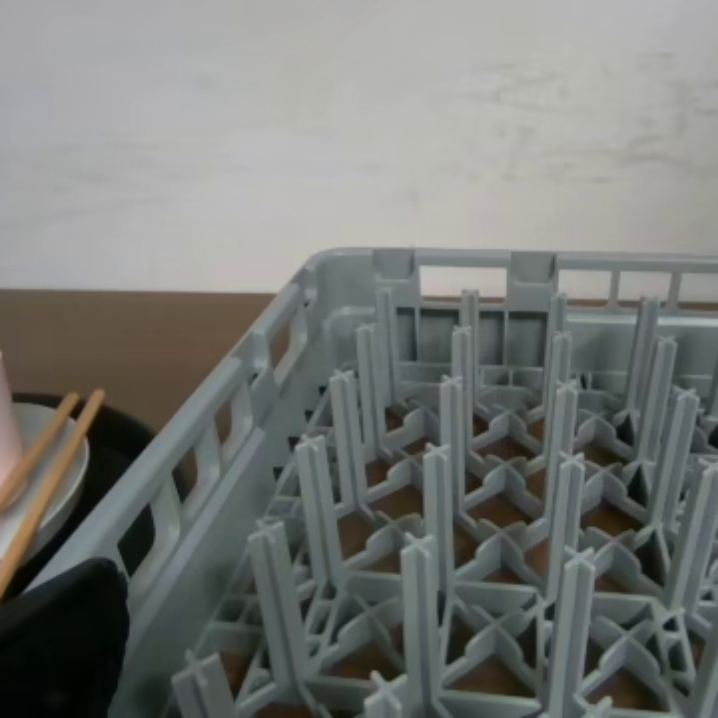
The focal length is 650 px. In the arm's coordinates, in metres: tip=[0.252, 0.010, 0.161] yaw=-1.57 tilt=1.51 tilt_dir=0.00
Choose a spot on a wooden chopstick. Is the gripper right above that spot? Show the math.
Wooden chopstick: at (12, 481)
Going straight down, the gripper lands: below the image
Error right in the image: about -0.228 m
Error up in the image: about 0.200 m
Image right, in the arm's axes = (cos(yaw), sin(yaw)) = (cos(-1.57), sin(-1.57)) = (0.001, -1.000)
Image up, in the arm's axes = (-sin(yaw), cos(yaw)) = (1.000, 0.001)
Move = error right * image right + error up * image up = -0.228 * (0.001, -1.000) + 0.200 * (1.000, 0.001) = (0.200, 0.228) m
Target = tip + move = (0.252, 0.010) + (0.200, 0.228) = (0.452, 0.238) m
Distance to move = sqrt(0.200^2 + 0.228^2) = 0.303 m
Lined up (within 0.02 m)? 0.303 >= 0.02, so no
